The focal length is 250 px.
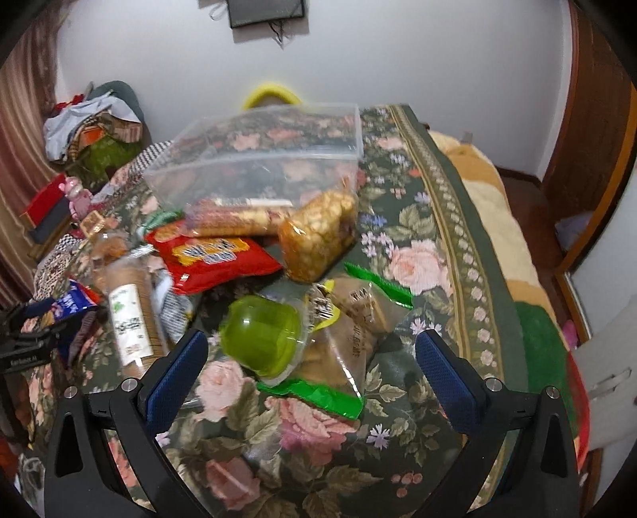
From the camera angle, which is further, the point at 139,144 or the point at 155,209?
the point at 139,144

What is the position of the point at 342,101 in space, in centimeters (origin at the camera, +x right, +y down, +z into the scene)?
(18.7, -94.9, 119.6)

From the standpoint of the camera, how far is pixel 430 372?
90mm

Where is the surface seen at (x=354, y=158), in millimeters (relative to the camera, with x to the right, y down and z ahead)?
(39, -95, 206)

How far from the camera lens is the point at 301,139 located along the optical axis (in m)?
0.346

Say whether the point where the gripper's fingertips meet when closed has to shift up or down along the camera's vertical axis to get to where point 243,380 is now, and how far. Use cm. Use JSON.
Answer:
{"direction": "down", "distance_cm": 4.3}

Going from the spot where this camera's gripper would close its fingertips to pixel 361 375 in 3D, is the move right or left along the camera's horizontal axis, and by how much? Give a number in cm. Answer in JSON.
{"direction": "right", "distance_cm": 2.6}

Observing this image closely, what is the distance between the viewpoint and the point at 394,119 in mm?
475

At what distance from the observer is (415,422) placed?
119 millimetres

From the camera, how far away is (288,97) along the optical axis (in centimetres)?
117.9

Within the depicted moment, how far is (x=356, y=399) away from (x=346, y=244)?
136 mm

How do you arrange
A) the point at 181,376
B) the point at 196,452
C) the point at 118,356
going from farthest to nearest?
the point at 118,356
the point at 196,452
the point at 181,376

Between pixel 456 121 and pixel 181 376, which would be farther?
pixel 456 121

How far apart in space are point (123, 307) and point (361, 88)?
1494mm

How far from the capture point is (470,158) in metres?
0.310

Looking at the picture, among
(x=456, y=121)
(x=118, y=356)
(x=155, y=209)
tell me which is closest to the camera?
(x=118, y=356)

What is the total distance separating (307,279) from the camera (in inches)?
7.74

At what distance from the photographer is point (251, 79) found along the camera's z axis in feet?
3.567

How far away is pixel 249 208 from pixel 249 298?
103mm

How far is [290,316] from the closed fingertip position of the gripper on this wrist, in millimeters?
20

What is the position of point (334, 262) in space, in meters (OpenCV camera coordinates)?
(0.020, -0.002, 0.212)

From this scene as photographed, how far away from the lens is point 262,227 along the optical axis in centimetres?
21.4

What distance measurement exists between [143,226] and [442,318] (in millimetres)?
330

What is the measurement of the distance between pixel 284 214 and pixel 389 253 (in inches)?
3.96

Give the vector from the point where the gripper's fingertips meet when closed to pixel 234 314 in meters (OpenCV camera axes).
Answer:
(-0.045, -0.008, 0.006)

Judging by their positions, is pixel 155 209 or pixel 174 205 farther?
pixel 155 209

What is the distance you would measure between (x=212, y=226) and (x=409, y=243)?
177 millimetres
